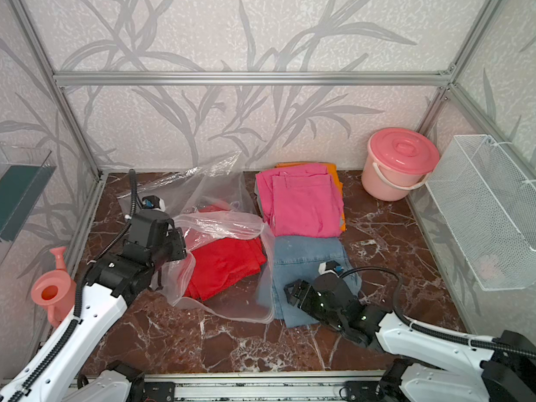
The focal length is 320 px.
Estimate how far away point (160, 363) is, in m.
0.805
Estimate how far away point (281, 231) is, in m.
0.989
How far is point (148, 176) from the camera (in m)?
1.220
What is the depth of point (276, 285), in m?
0.887
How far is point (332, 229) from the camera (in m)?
0.994
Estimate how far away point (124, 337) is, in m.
0.847
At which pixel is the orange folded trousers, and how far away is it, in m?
(335, 178), 1.152 m
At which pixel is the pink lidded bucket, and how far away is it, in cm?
(386, 176), 102.3 cm
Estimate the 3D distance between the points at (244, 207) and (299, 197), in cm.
18.1
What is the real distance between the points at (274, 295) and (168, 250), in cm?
36.3
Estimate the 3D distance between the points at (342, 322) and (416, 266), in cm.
47.1
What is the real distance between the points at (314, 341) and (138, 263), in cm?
53.4
